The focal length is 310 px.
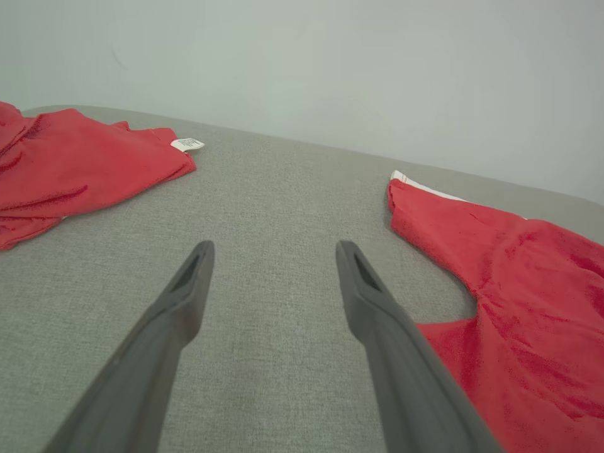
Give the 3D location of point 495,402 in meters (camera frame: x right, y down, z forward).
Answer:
(0.122, 0.112, 0.203)

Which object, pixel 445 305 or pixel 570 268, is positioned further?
pixel 570 268

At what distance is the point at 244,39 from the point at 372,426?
21.56 inches

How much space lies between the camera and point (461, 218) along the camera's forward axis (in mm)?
363

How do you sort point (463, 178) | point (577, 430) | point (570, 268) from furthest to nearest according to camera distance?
point (463, 178) > point (570, 268) > point (577, 430)

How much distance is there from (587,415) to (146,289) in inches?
13.17

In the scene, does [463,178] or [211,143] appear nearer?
[211,143]

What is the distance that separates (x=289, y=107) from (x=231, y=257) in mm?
414

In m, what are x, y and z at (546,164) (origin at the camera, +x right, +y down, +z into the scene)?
(0.537, -0.137, 0.708)

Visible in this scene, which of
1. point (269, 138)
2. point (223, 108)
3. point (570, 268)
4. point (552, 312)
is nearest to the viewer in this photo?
point (552, 312)

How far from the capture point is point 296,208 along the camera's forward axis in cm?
31.0

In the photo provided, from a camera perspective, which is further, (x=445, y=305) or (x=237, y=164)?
(x=237, y=164)

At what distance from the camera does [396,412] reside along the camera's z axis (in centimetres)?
6.4

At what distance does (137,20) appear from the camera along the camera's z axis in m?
0.456

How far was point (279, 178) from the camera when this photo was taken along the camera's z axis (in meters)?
0.342

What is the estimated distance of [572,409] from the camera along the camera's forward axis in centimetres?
23.4

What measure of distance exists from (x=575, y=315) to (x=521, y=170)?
1.727 feet

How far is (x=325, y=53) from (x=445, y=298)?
0.441 meters

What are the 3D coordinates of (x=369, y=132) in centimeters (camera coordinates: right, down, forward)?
(13.2, -18.9, 62.3)

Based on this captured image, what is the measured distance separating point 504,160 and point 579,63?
208 millimetres

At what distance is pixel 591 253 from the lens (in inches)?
13.73

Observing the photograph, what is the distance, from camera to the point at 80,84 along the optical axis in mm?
508

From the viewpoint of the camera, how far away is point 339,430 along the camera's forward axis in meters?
0.191
